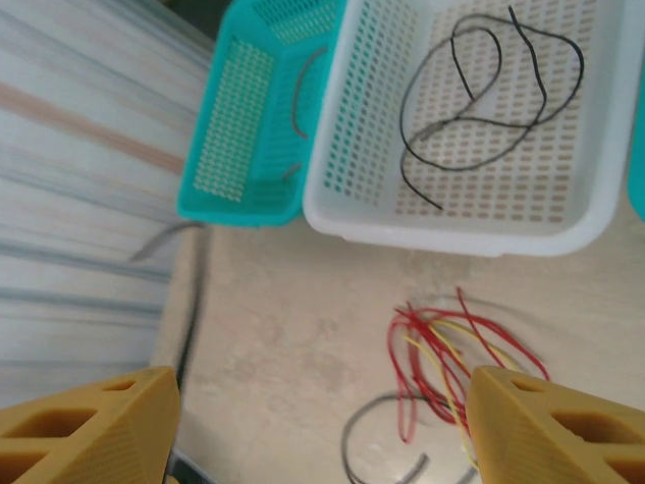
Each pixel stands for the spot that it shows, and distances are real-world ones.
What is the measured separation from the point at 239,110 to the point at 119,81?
10.50 inches

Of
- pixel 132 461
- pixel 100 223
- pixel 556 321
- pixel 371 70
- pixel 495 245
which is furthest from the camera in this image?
pixel 100 223

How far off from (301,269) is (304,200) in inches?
6.04

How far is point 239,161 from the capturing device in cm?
64.0

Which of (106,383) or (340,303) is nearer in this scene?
(106,383)

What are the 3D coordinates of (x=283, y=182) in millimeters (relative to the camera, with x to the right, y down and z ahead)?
(-58, -88, 599)

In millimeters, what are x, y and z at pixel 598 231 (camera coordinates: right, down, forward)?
(167, -6, 242)

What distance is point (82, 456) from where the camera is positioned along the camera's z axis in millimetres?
59

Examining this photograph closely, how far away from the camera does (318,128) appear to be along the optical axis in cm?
42.1

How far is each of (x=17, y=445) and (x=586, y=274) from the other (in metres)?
0.379

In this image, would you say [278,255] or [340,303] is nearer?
[340,303]

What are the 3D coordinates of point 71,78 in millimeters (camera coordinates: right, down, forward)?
(-423, -275, 666)

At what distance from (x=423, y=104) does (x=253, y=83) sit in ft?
1.018

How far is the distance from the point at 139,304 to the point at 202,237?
204 millimetres

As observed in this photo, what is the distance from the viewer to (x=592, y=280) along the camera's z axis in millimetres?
328

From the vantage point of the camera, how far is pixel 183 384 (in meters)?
0.660

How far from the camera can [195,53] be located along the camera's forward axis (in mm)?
818

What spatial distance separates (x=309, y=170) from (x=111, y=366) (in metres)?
0.598

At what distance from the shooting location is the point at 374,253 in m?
0.472

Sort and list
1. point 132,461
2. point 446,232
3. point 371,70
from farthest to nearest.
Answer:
point 371,70 > point 446,232 > point 132,461

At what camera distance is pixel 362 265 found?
479mm

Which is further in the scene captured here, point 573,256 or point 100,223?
point 100,223

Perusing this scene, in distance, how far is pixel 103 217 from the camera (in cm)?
72.3
